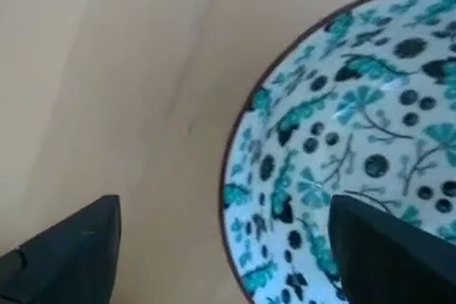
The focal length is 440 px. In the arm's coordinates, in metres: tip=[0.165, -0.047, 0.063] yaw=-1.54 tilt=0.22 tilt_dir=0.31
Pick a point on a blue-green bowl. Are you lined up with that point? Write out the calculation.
Blue-green bowl: pixel (426, 161)
Where the gripper would land: (206, 147)
Offset right in the picture ≈ 0.092 m
Offset up in the picture ≈ -0.002 m
Picture right, in the arm's axes = (cos(yaw), sin(yaw)) = (cos(-1.54), sin(-1.54)) = (0.031, -1.000)
Picture up, in the arm's axes = (-sin(yaw), cos(yaw)) = (1.000, 0.031)
Move = offset right × picture right + offset up × picture up = 0.092 × (0.031, -1.000) + (-0.002) × (1.000, 0.031) = (0.001, -0.092) m
Target = tip + move = (0.165, -0.047) + (0.001, -0.092) = (0.166, -0.139) m
Length of the move = √(0.001² + (-0.092)²) = 0.092 m
Lined up (within 0.02 m)? 0.092 ≥ 0.02, so no
